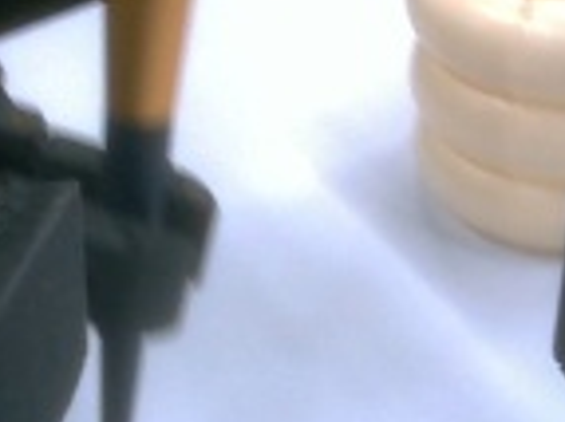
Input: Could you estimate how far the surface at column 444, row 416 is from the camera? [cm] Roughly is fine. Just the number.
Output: 27
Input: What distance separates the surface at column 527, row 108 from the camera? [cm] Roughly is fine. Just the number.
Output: 27
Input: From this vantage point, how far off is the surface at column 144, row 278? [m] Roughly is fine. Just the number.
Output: 0.16
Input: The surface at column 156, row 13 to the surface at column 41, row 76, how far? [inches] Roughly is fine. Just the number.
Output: 12
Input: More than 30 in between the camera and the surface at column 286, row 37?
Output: No
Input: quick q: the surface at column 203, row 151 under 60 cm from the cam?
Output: Yes
